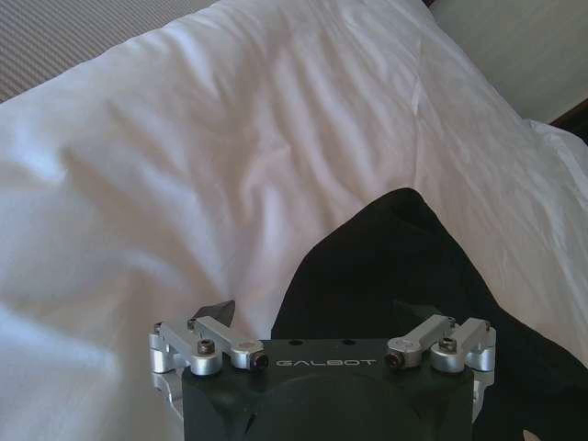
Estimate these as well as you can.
- What depth would a depth sensor at the camera report for point 251,23?
- 15.8 in
- What is the distance between the camera and point 446,168?
- 19.4 in
- Looking at this photo, what's the depth of point 377,35?
- 27.0 in
